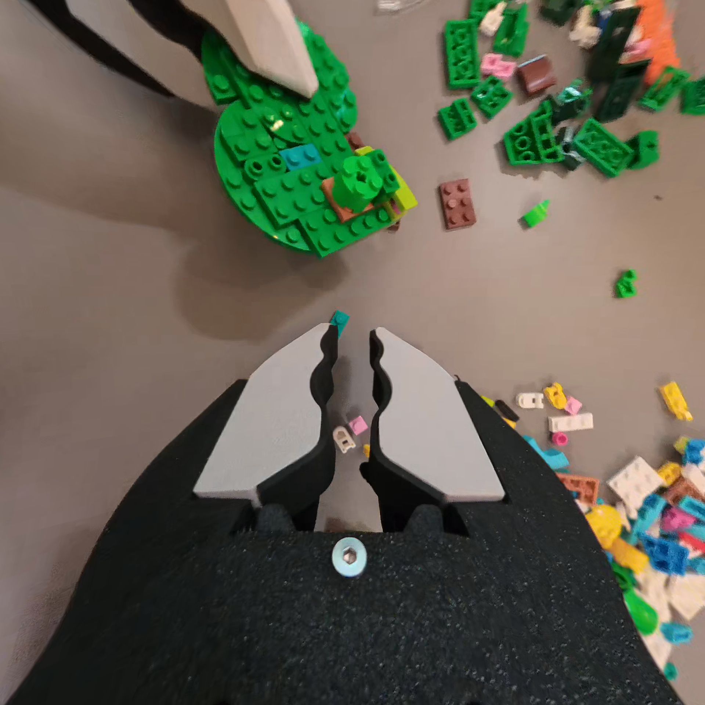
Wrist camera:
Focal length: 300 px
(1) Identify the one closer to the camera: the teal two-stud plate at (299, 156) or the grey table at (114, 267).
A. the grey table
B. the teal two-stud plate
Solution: B.
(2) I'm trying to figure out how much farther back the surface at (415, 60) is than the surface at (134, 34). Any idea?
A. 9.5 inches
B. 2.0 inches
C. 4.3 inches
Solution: B.
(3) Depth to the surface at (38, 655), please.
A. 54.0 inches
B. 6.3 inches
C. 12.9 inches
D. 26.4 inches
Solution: B.
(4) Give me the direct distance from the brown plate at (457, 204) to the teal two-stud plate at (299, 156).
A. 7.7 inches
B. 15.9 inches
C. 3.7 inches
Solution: C.
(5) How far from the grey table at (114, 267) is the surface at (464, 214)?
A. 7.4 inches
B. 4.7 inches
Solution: A.
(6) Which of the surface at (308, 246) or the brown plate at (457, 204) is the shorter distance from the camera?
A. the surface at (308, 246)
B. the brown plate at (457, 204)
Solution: A.
